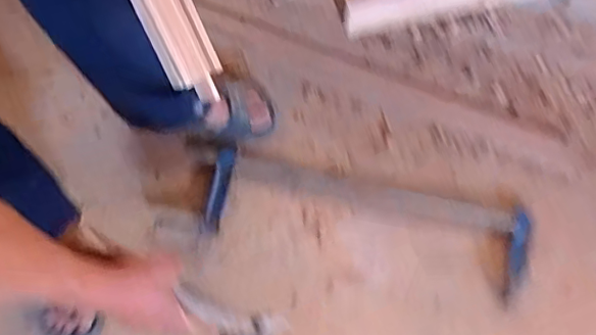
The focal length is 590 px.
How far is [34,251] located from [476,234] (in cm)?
74.2

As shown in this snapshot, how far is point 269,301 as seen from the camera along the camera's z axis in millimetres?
963

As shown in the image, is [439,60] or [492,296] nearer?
[492,296]

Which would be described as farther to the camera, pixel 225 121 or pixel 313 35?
pixel 313 35

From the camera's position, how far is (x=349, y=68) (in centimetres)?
115.9

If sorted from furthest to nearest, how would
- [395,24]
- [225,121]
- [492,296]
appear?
[395,24] > [225,121] > [492,296]

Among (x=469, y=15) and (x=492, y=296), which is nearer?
(x=492, y=296)

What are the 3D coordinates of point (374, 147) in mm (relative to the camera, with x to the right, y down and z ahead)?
(139, -36, 1080)

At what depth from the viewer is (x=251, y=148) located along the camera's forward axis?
1053mm

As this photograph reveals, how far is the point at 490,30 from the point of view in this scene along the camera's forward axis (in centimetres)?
118.1

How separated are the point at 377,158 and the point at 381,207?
95 mm

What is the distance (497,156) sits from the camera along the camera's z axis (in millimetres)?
1074

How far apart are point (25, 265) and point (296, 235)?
0.594 meters

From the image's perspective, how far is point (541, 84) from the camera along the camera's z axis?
3.767 ft

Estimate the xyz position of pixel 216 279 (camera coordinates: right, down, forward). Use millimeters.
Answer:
(-132, 181, 960)

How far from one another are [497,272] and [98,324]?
655mm

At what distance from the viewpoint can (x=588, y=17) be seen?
117.6cm

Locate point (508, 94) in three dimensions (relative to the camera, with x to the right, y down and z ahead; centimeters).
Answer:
(40.3, -13.9, 113.1)

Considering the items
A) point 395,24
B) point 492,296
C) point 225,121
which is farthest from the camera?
point 395,24

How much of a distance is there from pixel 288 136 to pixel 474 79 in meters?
0.382

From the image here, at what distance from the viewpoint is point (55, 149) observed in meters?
1.108

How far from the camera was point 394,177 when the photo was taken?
3.461 ft

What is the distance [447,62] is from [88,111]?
0.699 m
